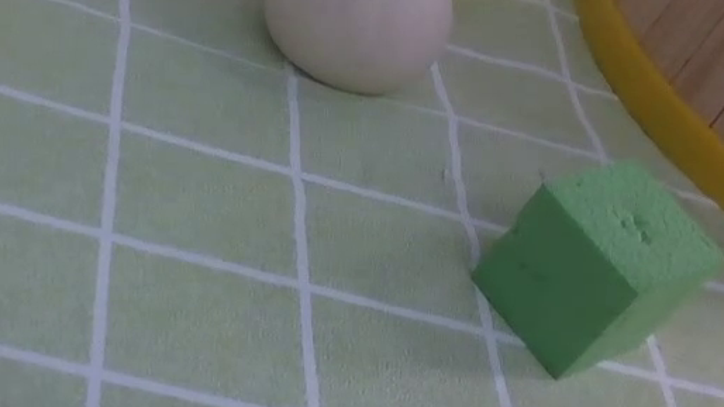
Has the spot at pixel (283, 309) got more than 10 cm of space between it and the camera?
yes

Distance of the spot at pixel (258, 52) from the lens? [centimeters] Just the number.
34.9

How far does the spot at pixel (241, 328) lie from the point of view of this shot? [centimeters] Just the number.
27.3

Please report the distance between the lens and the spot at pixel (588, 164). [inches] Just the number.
14.9

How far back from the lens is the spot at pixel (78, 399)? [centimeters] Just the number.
24.0

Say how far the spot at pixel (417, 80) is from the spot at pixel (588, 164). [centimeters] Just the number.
5.4

